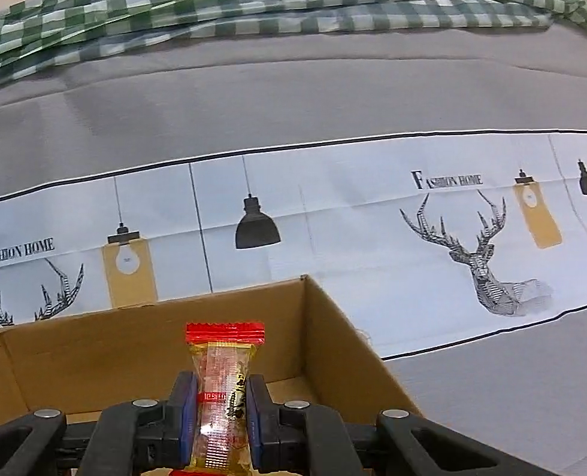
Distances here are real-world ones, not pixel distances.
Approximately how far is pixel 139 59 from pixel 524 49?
2.233 ft

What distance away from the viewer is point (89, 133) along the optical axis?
526 millimetres

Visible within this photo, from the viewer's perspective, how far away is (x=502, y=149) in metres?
0.667

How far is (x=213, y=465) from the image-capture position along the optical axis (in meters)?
0.121

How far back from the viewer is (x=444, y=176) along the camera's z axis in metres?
0.633

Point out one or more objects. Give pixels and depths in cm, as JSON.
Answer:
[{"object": "grey sofa seat", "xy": [556, 405], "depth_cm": 37.2}, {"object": "deer-print backrest cover", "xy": [347, 213], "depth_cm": 59.6}]

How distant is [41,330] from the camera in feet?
1.034

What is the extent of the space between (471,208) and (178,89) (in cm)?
44.5

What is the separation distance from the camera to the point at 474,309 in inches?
21.69

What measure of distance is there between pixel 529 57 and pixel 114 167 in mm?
753

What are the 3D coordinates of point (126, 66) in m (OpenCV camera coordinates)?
(-0.212, -0.233, 0.532)

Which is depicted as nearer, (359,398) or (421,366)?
(359,398)

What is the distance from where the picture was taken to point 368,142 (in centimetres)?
61.7

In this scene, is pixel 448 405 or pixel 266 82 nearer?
pixel 448 405

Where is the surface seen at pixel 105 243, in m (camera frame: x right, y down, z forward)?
(-0.236, 0.004, 0.528)

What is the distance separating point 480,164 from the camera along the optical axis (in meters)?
0.651

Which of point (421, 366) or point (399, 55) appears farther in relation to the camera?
point (399, 55)

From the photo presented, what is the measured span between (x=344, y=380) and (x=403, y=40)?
1.799ft
